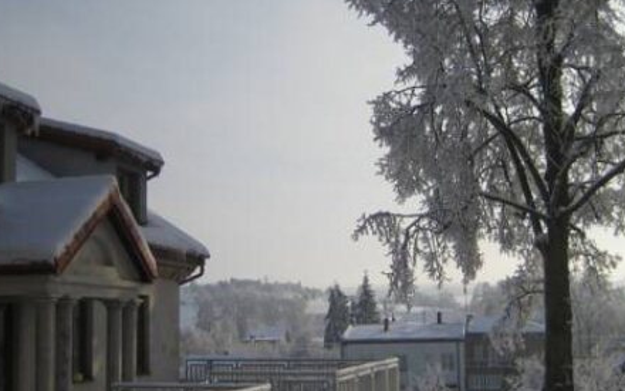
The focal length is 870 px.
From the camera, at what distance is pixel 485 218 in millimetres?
23185

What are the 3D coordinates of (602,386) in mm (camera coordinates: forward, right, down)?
(18315, 6181, 4048)

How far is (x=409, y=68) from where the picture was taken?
71.9 feet

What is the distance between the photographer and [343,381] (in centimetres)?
1486

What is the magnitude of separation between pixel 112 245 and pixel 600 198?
14.9 m

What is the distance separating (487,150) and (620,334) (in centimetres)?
771

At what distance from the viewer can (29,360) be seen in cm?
1359

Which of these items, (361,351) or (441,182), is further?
(361,351)

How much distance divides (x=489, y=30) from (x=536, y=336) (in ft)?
192

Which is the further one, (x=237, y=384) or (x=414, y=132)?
(x=414, y=132)

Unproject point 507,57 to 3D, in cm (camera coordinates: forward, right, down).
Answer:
(2175, 486, -343)

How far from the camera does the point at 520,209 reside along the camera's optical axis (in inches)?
901

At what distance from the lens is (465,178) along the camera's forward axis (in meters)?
21.3

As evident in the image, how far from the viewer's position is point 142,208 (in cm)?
1982

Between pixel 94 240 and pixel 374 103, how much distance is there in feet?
34.0

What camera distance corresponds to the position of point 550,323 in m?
21.9

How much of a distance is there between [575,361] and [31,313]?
48.3ft

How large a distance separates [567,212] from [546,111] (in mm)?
2629

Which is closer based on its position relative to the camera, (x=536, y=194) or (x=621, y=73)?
(x=621, y=73)

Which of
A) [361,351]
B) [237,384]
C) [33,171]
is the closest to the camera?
[237,384]

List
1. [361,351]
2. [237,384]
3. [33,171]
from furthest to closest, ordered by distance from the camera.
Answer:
[361,351] > [33,171] > [237,384]

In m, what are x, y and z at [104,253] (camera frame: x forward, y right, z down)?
(13.61, -3.25, 0.91)

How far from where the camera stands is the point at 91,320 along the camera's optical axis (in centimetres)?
1628
